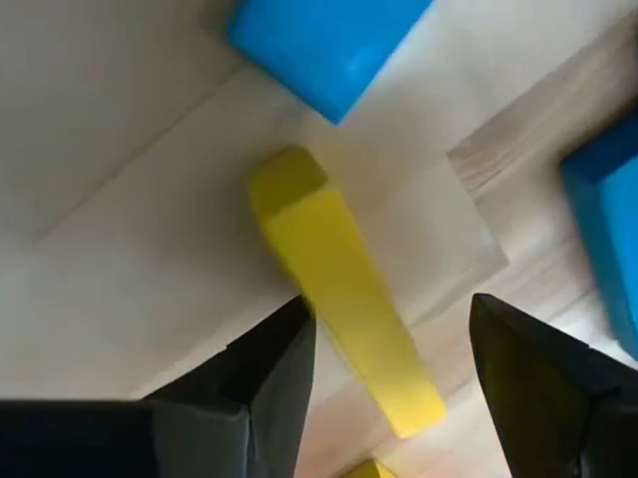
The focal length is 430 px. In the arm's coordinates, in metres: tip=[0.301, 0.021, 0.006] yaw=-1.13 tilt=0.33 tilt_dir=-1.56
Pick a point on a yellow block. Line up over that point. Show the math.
Yellow block: at (344, 299)
Going straight down, the gripper lands at: (393, 314)
Error right in the picture ≈ -0.015 m
Error up in the picture ≈ 0.013 m
Picture right, in the arm's axes = (cos(yaw), sin(yaw)) = (cos(-1.13), sin(-1.13)) = (0.427, -0.904)
Picture up, in the arm's axes = (-sin(yaw), cos(yaw)) = (0.904, 0.427)
Move = error right · picture right + error up · picture up = -0.015 · (0.427, -0.904) + 0.013 · (0.904, 0.427) = (0.005, 0.019) m
Goal = tip + move = (0.301, 0.021) + (0.005, 0.019) = (0.306, 0.040) m
Length of the move = √(0.005² + 0.019²) = 0.01965 m
Already lined up (within 0.02 m)? 0.01965 < 0.02, so yes
